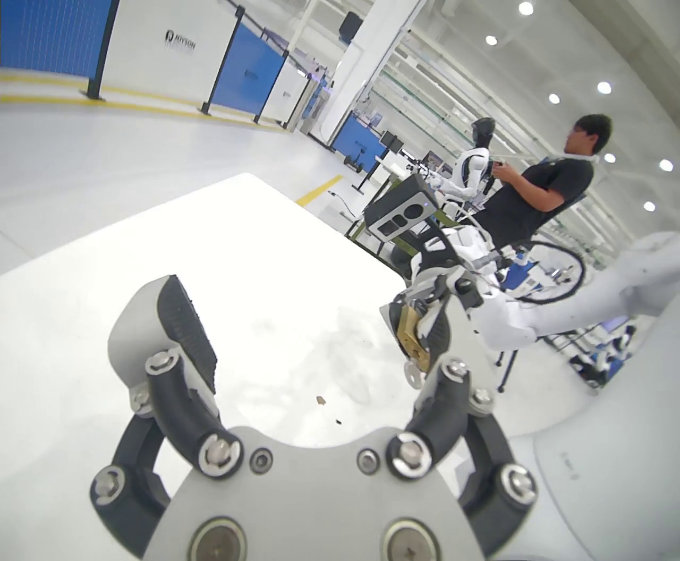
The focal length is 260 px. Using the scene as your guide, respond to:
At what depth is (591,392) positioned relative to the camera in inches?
150.95

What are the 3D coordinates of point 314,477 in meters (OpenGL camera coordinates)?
(-0.002, -0.042, -0.054)

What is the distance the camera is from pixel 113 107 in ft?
6.139

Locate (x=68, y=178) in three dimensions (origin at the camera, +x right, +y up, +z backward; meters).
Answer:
(-1.258, 0.525, -1.171)

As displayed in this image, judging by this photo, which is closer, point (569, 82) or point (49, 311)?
point (49, 311)

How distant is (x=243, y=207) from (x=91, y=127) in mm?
1873

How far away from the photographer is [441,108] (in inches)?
186.69

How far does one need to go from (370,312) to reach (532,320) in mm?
338

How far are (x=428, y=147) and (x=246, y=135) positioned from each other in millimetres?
3853

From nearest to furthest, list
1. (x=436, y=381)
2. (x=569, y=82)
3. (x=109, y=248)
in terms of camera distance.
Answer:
1. (x=436, y=381)
2. (x=109, y=248)
3. (x=569, y=82)

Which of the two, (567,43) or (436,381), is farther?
(567,43)

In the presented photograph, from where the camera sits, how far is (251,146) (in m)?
3.144

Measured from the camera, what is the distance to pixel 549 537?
0.289m

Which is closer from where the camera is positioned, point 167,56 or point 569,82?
point 167,56

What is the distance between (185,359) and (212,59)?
3.624m

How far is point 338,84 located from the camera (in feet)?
13.734

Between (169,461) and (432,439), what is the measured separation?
8.89 inches

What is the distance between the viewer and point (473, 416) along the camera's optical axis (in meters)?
0.081

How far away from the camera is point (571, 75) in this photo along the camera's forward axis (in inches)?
124.93

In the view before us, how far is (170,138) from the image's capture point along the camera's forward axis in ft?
6.764

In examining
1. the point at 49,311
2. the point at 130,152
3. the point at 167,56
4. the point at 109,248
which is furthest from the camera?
the point at 167,56

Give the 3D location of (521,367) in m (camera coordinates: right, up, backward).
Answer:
(2.365, -0.986, -2.887)

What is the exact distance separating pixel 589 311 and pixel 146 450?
67.3cm
